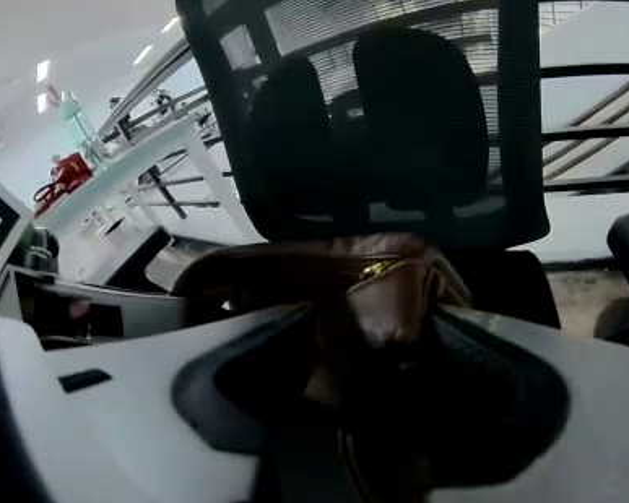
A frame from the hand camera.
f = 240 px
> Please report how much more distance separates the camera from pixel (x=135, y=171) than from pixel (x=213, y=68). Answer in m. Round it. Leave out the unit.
0.34
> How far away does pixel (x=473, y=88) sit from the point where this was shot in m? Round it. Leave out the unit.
0.17
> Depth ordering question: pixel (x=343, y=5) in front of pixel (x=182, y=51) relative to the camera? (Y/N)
Y
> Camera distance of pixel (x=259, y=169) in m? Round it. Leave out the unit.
0.37
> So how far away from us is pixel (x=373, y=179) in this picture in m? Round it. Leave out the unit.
0.30
